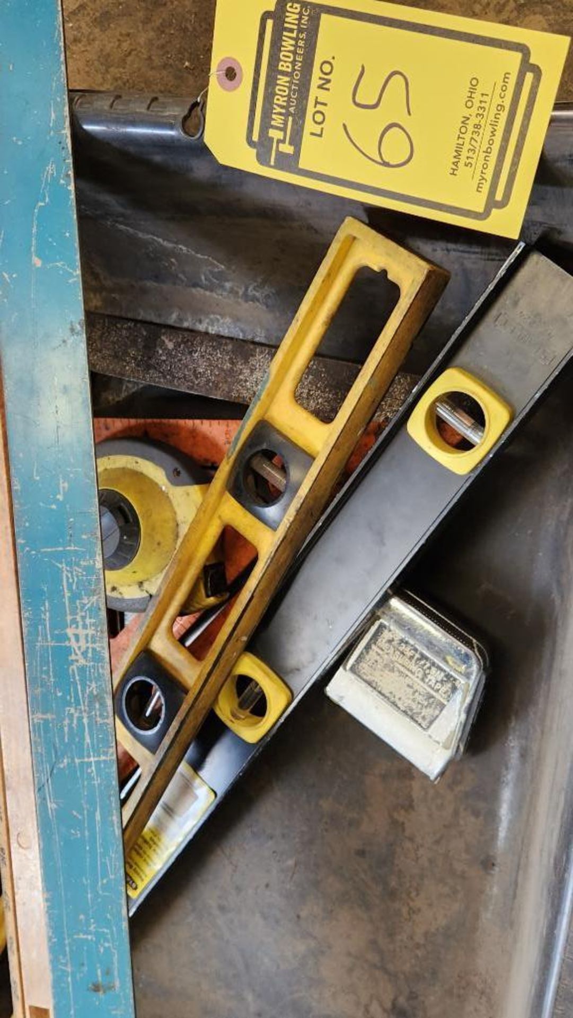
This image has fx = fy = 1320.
| Distance (the yellow and white reel seen at (149, 521), the yellow spirit level seen at (257, 509)) | 0.086 meters |
| lens-to-yellow and white reel seen at (149, 521) distance | 0.687 meters |
| the spot at pixel (12, 93) observed depth | 0.564 meters |
| 3D distance between the spot at pixel (12, 93) and the yellow paper label seen at (167, 827) | 0.368 meters |
